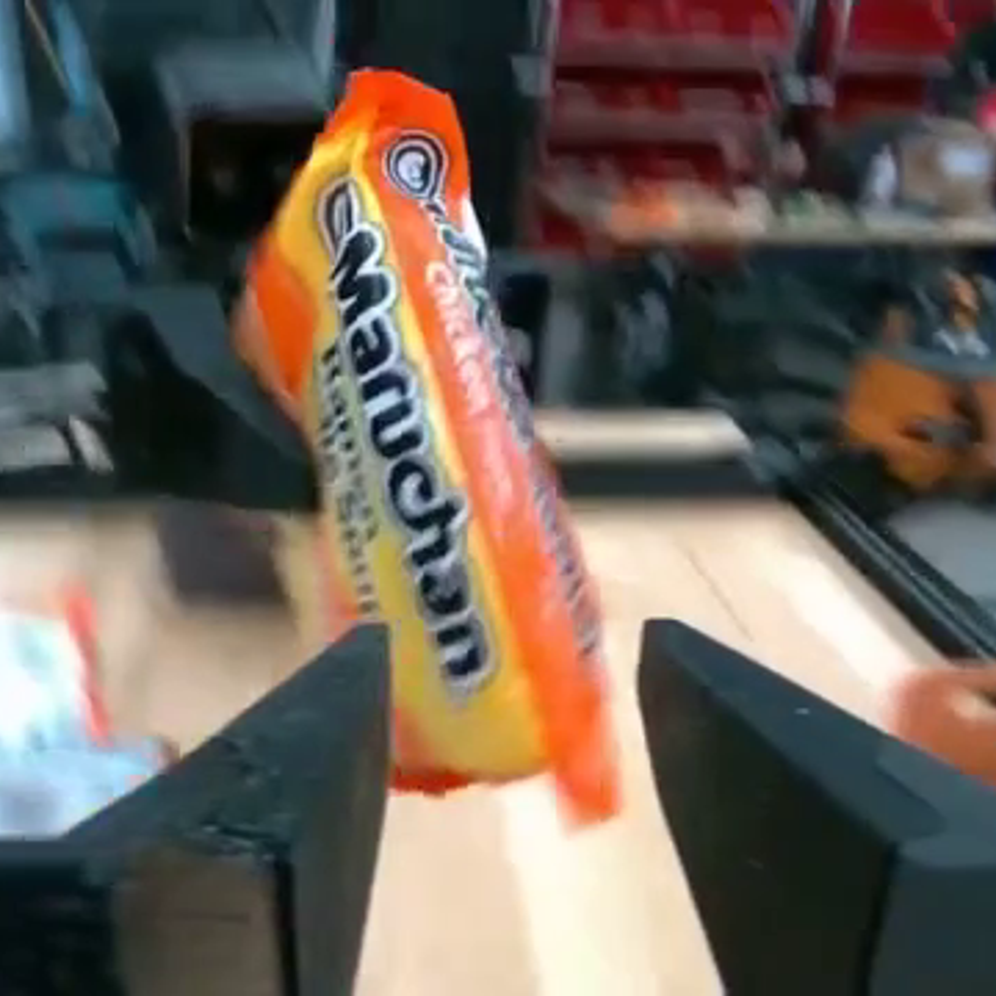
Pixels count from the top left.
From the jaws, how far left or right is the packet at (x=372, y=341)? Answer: Close to 2.1 cm to the left.
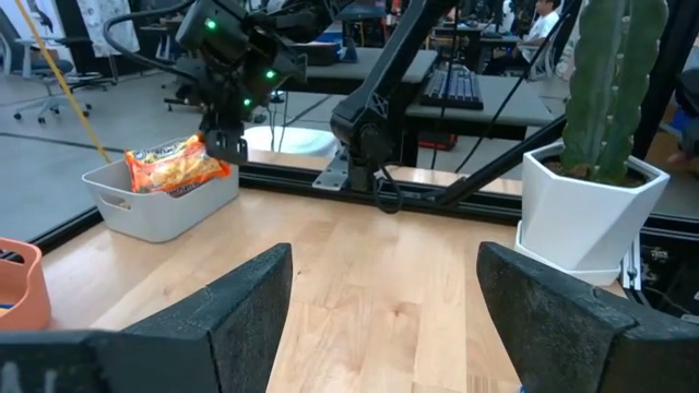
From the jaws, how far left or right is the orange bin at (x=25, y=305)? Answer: Close to 31.2 cm to the left.
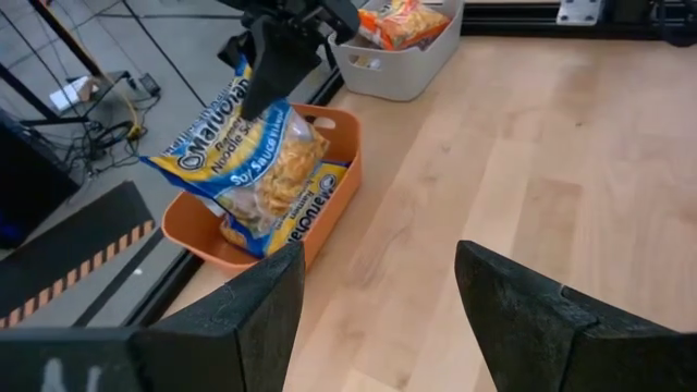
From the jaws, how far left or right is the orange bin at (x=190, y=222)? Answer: Close to 17.5 cm to the left.
